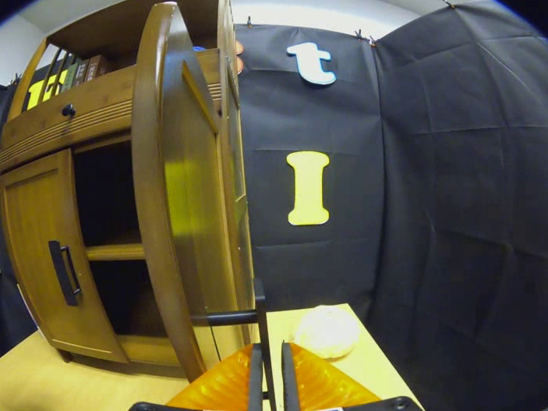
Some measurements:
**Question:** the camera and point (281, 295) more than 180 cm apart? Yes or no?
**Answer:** No

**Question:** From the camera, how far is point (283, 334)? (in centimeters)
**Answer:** Roughly 66.4 cm.

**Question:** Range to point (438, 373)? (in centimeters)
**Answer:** About 60.5 cm from the camera.

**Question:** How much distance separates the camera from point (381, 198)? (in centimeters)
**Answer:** Point (381, 198) sits about 108.4 cm away.

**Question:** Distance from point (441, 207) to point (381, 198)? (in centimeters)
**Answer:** roughly 34.2 cm

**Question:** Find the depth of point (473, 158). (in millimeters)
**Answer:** Roughly 602 mm.

